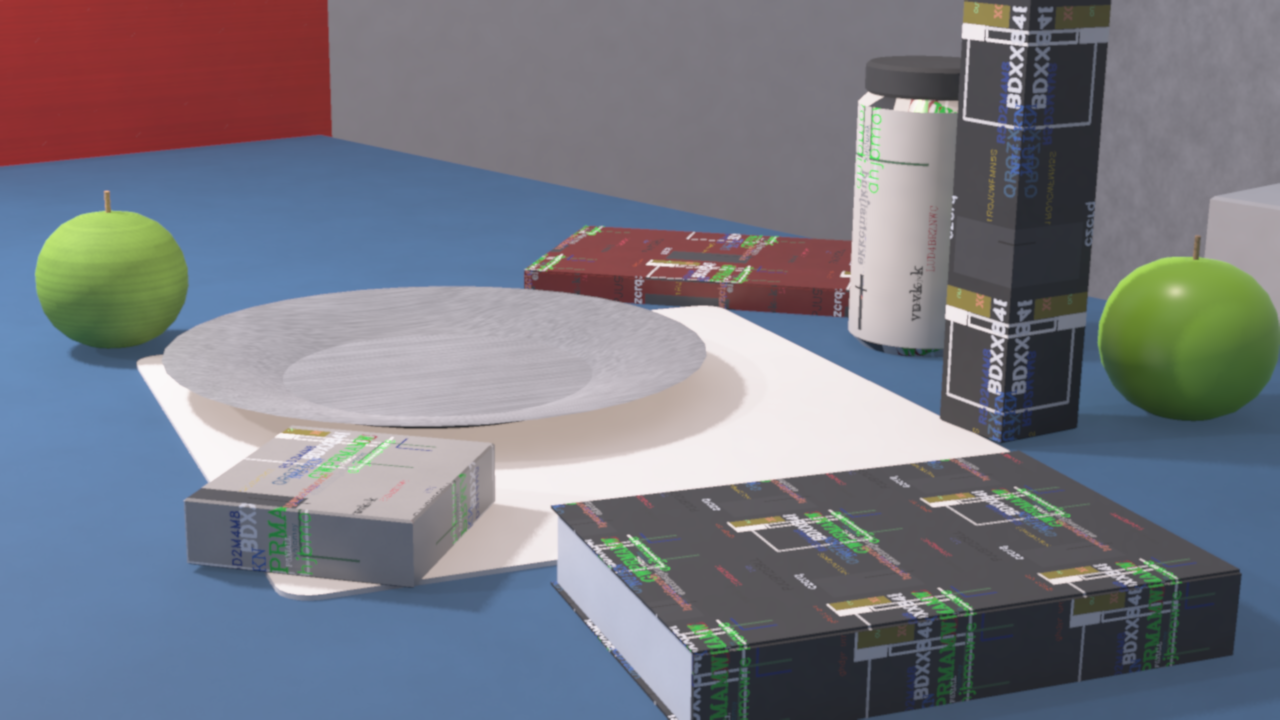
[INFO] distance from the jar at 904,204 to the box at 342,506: 37 centimetres
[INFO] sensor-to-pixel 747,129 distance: 410 centimetres
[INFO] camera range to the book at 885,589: 52 centimetres
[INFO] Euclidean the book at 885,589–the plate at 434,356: 37 centimetres
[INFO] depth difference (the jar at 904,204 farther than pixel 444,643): 31 centimetres
